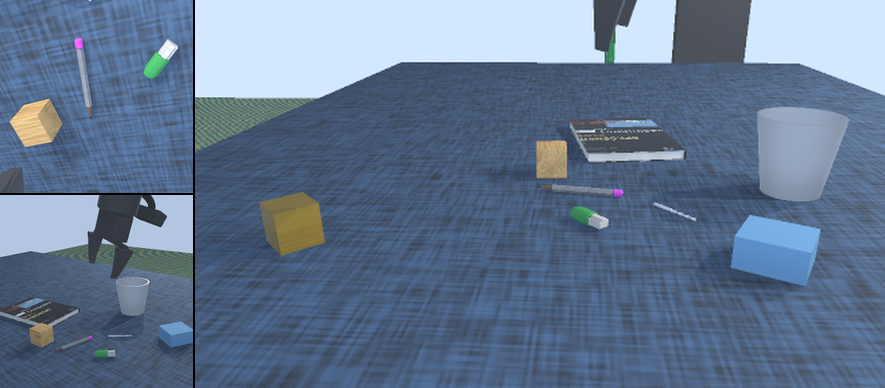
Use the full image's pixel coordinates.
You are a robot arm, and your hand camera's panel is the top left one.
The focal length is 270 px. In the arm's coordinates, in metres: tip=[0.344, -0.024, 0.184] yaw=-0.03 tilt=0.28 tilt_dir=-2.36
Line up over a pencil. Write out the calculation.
Pencil: pixel (83, 74)
Going straight down, the gripper lands at: (141, 44)
Error right in the image ≈ -0.058 m
Error up in the image ≈ -0.033 m
Image right, in the arm's axes = (cos(yaw), sin(yaw)) = (cos(-0.03), sin(-0.03)) = (1.000, -0.030)
Image up, in the arm's axes = (-sin(yaw), cos(yaw)) = (0.030, 1.000)
Move = error right · image right + error up · image up = -0.058 · (1.000, -0.030) + (-0.033) · (0.030, 1.000) = (-0.059, -0.031) m
Target = tip + move = (0.344, -0.024) + (-0.059, -0.031) = (0.285, -0.055) m
Distance to move = √((-0.059)² + (-0.031)²) = 0.067 m
Lined up already (within 0.02 m)? 0.067 ≥ 0.02, so no
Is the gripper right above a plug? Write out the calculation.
Plug: pixel (160, 59)
Going straight down, the gripper lands at: (141, 44)
Error right in the image ≈ 0.018 m
Error up in the image ≈ -0.008 m
Image right, in the arm's axes = (cos(yaw), sin(yaw)) = (cos(-0.03), sin(-0.03)) = (1.000, -0.030)
Image up, in the arm's axes = (-sin(yaw), cos(yaw)) = (0.030, 1.000)
Move = error right · image right + error up · image up = 0.018 · (1.000, -0.030) + (-0.008) · (0.030, 1.000) = (0.018, -0.009) m
Target = tip + move = (0.344, -0.024) + (0.018, -0.009) = (0.362, -0.033) m
Distance to move = √(0.018² + (-0.009)²) = 0.02012 m
Lined up (within 0.02 m)? 0.02012 ≥ 0.02, so no
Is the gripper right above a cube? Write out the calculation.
Cube: pixel (36, 123)
Going straight down, the gripper lands at: (141, 44)
Error right in the image ≈ -0.104 m
Error up in the image ≈ -0.081 m
Image right, in the arm's axes = (cos(yaw), sin(yaw)) = (cos(-0.03), sin(-0.03)) = (1.000, -0.030)
Image up, in the arm's axes = (-sin(yaw), cos(yaw)) = (0.030, 1.000)
Move = error right · image right + error up · image up = -0.104 · (1.000, -0.030) + (-0.081) · (0.030, 1.000) = (-0.106, -0.078) m
Target = tip + move = (0.344, -0.024) + (-0.106, -0.078) = (0.238, -0.102) m
Distance to move = √((-0.106)² + (-0.078)²) = 0.132 m
Lined up (within 0.02 m)? 0.132 ≥ 0.02, so no
